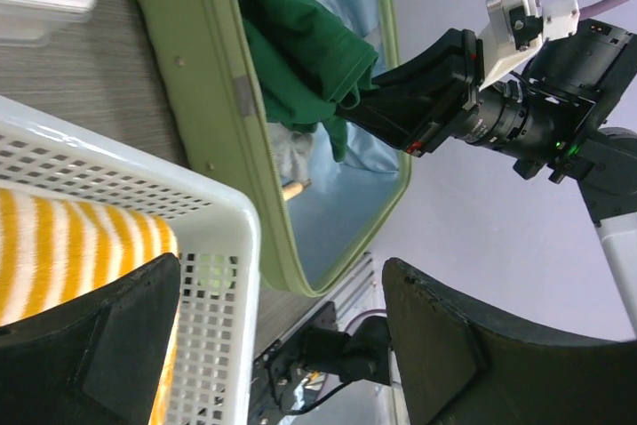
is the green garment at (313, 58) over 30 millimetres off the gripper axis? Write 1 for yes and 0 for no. 1
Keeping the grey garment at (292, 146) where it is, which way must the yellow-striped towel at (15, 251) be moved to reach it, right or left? right
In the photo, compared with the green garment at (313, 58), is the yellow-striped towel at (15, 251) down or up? down
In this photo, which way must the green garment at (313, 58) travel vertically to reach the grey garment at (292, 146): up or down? down
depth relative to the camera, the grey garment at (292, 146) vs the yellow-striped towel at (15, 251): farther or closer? farther
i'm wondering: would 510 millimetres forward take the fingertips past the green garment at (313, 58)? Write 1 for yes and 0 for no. 1
